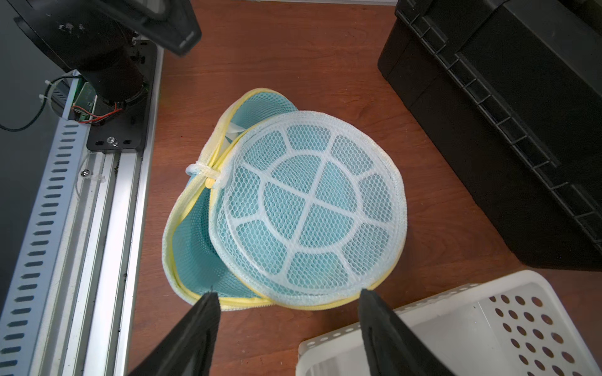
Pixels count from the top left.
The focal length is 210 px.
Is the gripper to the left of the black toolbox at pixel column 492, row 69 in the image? yes
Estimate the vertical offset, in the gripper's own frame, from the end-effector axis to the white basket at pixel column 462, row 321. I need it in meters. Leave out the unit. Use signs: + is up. -0.170
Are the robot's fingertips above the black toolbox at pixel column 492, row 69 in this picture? no
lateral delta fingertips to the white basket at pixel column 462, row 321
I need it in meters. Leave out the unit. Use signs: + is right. 0.212
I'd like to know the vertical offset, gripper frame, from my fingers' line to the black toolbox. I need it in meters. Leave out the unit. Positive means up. 0.090
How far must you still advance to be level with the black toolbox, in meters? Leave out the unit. 0.216
